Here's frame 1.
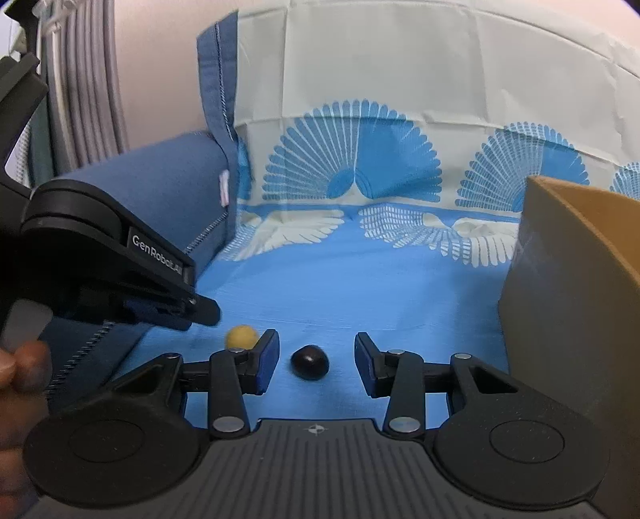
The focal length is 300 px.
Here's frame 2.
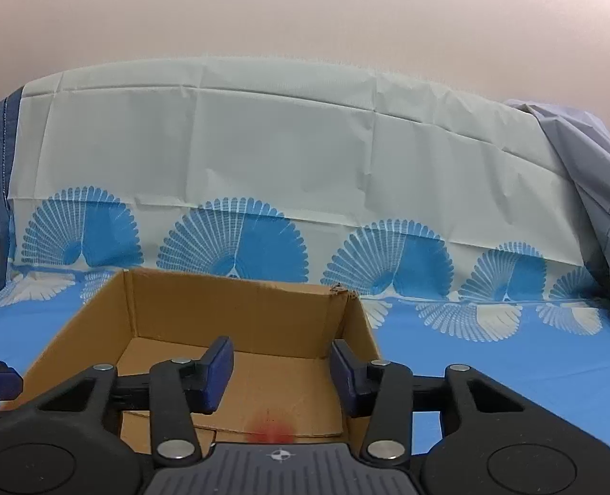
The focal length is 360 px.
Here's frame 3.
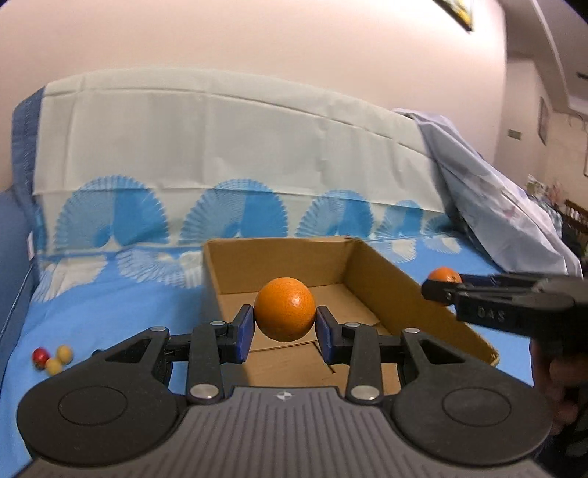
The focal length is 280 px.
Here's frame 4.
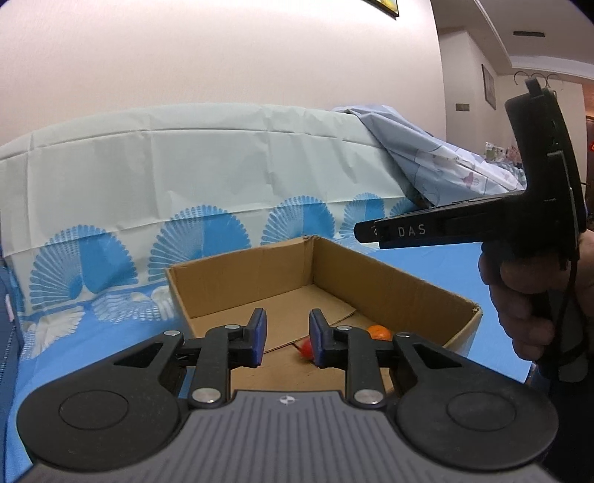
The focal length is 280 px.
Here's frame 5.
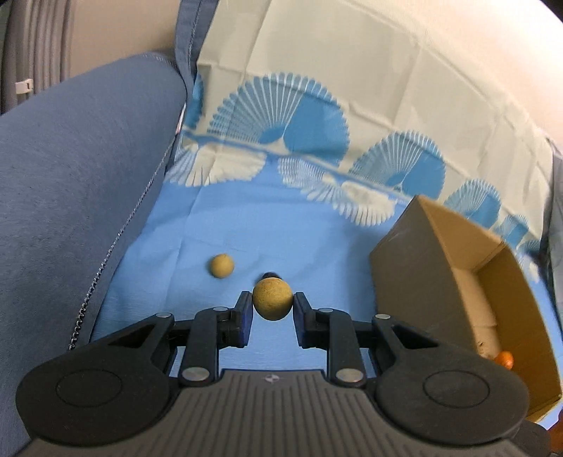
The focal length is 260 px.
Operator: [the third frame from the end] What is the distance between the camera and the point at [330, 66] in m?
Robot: 0.773 metres.
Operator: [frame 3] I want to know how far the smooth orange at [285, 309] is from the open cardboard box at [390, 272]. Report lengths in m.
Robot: 0.337 metres.
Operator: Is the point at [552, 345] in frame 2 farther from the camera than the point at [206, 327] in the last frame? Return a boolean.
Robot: True
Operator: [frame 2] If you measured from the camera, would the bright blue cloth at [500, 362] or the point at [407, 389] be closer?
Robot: The point at [407, 389].
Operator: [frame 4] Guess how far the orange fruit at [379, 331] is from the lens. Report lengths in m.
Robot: 0.354 metres.
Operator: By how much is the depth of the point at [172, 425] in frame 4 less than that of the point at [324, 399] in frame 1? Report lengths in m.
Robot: 0.150 metres.
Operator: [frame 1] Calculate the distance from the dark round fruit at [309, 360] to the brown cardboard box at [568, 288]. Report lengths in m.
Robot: 0.180 metres.
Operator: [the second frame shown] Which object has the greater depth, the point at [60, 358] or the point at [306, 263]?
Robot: The point at [306, 263].
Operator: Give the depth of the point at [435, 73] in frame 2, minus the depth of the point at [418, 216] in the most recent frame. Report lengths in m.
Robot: 0.439 metres.
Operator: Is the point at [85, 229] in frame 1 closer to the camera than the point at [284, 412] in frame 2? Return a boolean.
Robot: True
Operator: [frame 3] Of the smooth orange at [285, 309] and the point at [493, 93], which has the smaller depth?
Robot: The smooth orange at [285, 309].
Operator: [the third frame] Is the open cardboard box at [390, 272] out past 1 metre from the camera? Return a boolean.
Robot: False
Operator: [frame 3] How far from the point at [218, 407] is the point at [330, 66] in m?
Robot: 0.981 metres.
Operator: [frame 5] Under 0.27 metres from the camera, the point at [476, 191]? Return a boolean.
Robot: False
